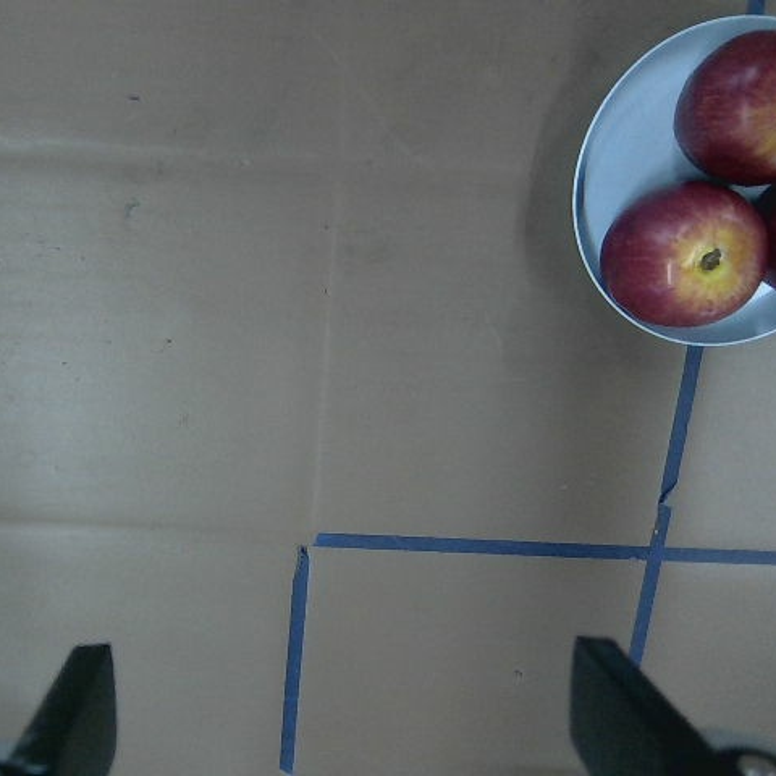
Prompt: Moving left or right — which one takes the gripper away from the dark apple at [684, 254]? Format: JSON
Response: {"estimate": "left"}

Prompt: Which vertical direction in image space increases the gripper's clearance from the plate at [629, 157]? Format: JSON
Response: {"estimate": "down"}

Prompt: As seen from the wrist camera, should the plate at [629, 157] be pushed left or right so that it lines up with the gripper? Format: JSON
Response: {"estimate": "left"}

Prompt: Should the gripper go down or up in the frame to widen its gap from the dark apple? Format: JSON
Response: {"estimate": "down"}

